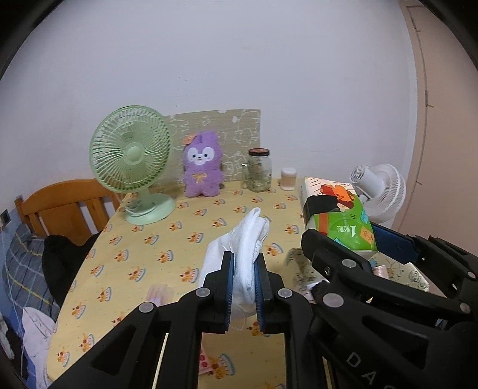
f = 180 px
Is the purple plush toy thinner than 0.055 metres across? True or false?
false
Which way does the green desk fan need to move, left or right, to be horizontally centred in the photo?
right
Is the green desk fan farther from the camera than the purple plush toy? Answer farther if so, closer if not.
closer
